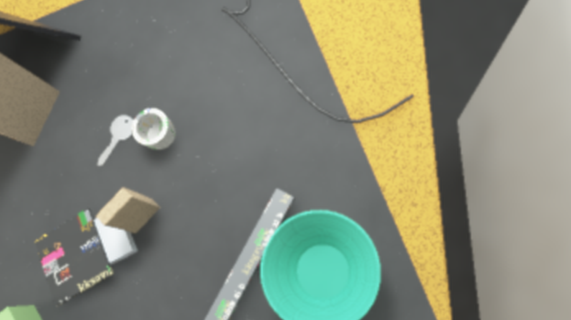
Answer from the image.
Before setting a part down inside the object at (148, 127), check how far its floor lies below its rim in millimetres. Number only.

26

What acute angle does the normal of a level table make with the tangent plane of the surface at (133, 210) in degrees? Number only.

0

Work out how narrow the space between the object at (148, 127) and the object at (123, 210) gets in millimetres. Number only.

49

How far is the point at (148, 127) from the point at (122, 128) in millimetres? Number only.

30

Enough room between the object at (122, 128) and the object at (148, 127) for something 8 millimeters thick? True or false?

true

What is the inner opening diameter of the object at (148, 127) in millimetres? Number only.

29

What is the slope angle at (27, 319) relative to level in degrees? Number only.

90

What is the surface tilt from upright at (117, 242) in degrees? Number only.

89

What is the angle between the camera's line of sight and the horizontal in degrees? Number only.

75

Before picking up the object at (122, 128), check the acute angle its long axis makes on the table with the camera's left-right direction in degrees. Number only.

51

